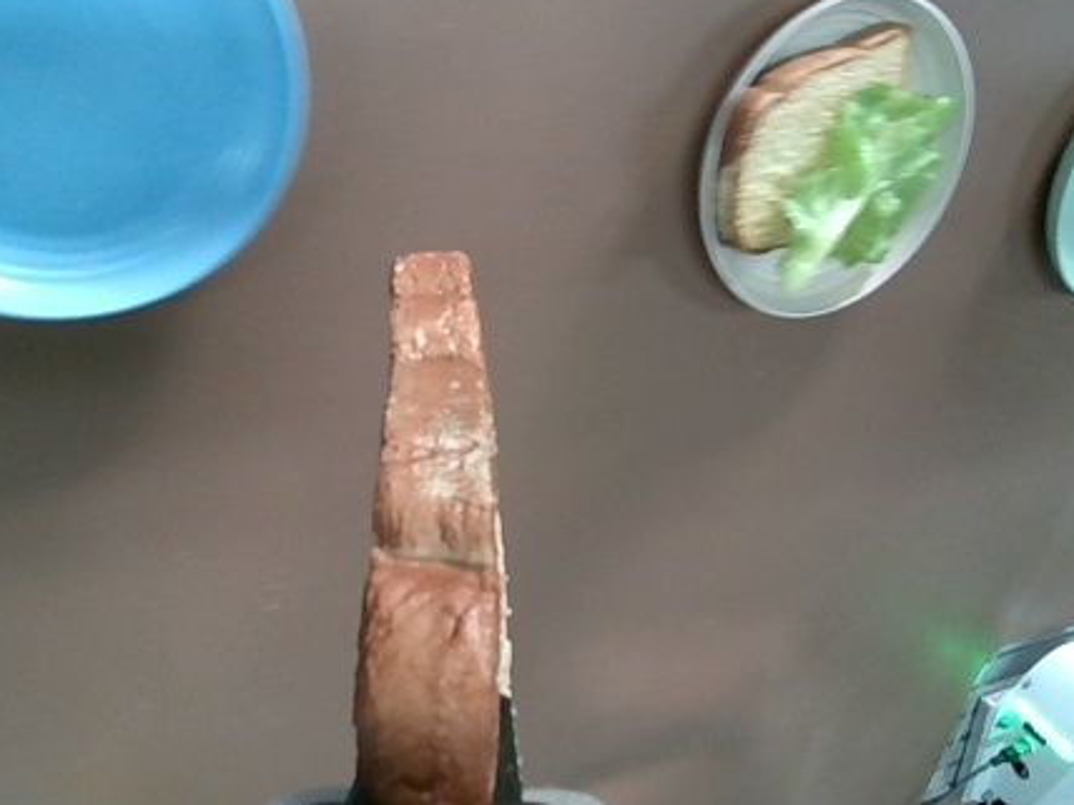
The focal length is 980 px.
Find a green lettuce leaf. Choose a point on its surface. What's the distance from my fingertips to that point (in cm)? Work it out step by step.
Where the fingertips would meet: at (446, 749), depth ≈ 16.4 cm
Green lettuce leaf: at (846, 209), depth ≈ 56.9 cm
Forward = object depth − fingertip depth = 56.9 − 16.4 = 40.5 cm
Right of the fingertips ≈ 20.9 cm
Down from the fingertips ≈ -16.4 cm
Straight-line distance = √(forward² + right² + down²) = √(40.5² + 20.9² + (-16.4)²) = 48.4 cm
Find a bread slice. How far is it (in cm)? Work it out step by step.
Pixel: (781, 121)
Edges: (719, 232), (864, 31)
Apparent size = √((864 − 719)² + (232 − 31)²) = 248 px
Real size ≈ 14.0 cm
Depth = focal length × real size / apparent size = 980 × 14.0 / 248 = 55.3 cm
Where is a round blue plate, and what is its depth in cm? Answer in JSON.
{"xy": [16, 46], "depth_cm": 38.8}
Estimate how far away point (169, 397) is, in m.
0.49
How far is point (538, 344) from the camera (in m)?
0.57
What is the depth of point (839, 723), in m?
0.93
